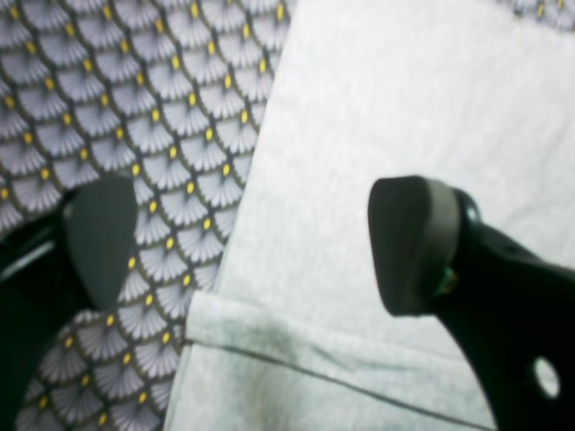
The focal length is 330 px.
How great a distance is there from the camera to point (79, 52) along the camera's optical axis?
214mm

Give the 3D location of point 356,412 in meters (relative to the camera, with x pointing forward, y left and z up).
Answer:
(0.222, -0.045, -0.133)

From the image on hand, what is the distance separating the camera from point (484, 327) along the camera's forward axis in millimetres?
71

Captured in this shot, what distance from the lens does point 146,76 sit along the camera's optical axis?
8.66 inches

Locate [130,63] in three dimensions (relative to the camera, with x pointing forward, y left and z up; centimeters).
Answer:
(21.9, 11.0, 10.7)

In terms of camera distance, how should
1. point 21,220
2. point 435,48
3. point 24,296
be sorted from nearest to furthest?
point 24,296, point 21,220, point 435,48

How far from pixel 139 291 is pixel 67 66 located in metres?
0.165

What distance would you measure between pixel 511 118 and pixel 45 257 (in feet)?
1.008

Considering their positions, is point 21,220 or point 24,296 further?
point 21,220

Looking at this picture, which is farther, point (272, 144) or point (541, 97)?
point (541, 97)

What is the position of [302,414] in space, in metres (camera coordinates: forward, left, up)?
(0.217, -0.010, -0.133)

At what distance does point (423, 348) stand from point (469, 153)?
14.5cm

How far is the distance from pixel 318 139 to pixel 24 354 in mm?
210

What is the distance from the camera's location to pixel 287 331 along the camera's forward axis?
219mm

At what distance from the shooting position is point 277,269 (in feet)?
0.735

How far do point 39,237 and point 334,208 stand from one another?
0.194 metres

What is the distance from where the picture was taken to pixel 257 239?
22.4 cm

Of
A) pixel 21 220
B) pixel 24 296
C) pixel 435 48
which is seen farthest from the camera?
pixel 435 48

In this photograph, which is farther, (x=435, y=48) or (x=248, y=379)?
(x=435, y=48)

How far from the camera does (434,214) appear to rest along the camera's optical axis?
0.070 meters

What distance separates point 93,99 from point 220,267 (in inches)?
5.76

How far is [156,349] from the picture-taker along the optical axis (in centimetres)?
20.9

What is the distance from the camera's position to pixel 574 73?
0.899 ft
